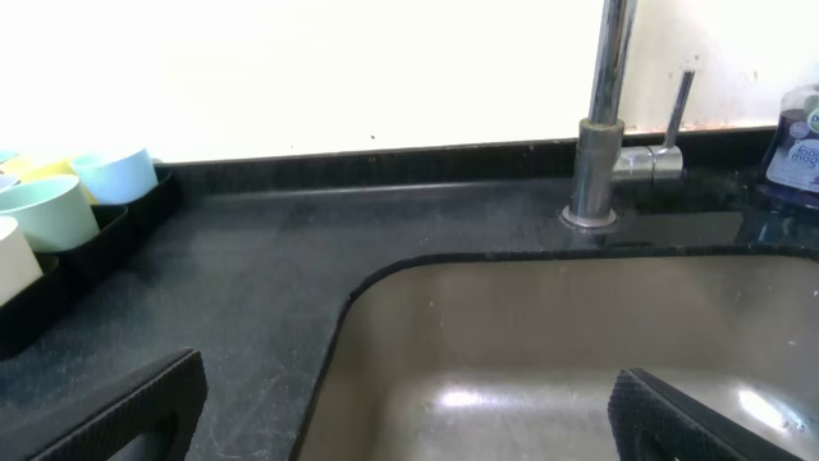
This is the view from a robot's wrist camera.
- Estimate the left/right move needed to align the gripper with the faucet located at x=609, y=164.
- Should be 0.173 metres to the right.
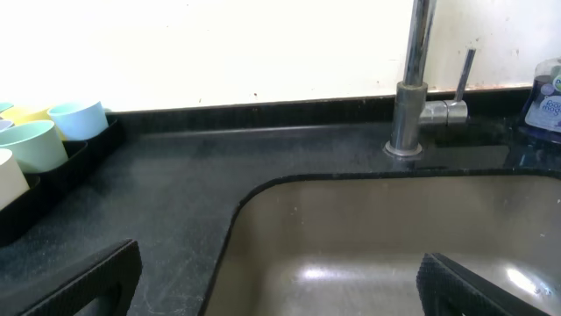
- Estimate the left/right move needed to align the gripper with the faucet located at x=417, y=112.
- Should be 0.173 metres to the right.
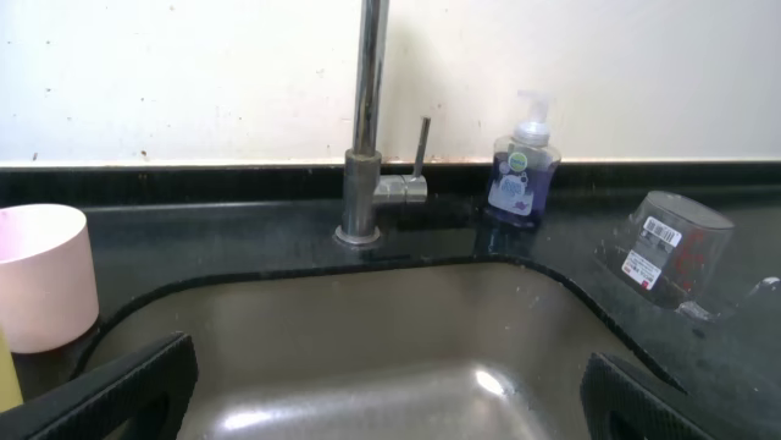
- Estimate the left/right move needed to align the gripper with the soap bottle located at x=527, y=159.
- Should be 0.162 metres to the right.
